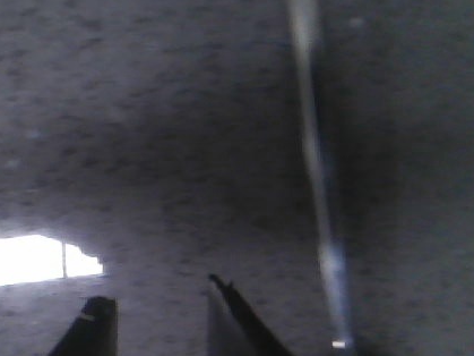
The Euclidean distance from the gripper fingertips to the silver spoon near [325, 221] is 10.4cm.
